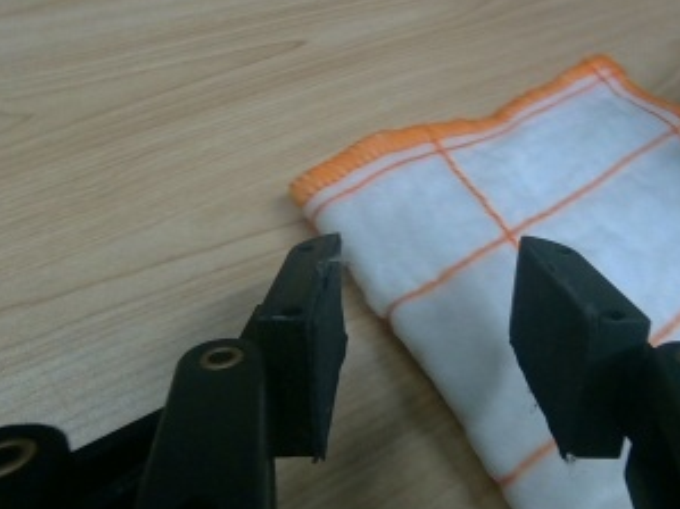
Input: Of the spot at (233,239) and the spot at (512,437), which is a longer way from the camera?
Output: spot at (233,239)
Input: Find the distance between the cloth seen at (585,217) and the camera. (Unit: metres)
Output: 0.140
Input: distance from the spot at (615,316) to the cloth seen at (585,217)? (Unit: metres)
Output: 0.081
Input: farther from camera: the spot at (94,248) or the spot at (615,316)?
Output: spot at (94,248)
